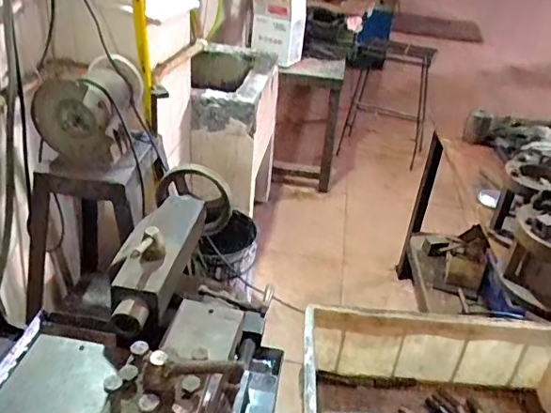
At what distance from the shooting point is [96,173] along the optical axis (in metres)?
1.124

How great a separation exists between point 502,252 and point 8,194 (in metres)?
1.194

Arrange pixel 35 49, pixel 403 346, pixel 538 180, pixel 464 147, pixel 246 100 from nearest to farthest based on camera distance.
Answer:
pixel 403 346 < pixel 538 180 < pixel 35 49 < pixel 464 147 < pixel 246 100

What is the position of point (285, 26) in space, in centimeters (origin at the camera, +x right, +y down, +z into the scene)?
(4.3, -78.5, 229.8)

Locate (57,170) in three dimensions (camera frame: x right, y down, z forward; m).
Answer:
(-0.462, -0.077, 1.118)

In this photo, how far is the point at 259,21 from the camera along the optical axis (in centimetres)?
229.8

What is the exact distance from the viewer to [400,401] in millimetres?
954

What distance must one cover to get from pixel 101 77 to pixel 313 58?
1490 millimetres

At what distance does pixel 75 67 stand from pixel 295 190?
162.3cm

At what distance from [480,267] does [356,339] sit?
1.098m

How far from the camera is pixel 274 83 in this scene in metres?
2.181

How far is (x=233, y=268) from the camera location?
169.1 cm

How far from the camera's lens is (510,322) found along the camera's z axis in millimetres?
939

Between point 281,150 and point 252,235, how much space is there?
3.120 ft

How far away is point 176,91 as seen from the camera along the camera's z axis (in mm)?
1690

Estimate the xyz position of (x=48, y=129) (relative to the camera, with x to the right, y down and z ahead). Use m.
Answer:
(-0.468, -0.160, 1.086)

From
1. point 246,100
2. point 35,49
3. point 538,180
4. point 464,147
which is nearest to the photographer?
point 538,180

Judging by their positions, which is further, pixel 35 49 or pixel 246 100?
pixel 246 100

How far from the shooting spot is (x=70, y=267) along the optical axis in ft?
5.361

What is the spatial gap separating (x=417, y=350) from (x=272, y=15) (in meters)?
1.700

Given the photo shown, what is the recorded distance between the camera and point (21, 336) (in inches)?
33.29

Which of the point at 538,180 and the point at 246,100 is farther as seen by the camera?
the point at 246,100

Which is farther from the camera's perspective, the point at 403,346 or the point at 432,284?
the point at 432,284
